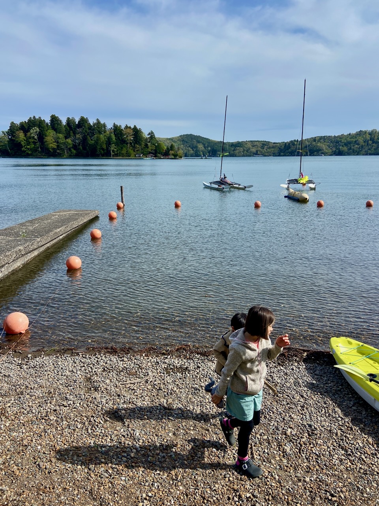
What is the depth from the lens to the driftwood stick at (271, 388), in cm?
533.2
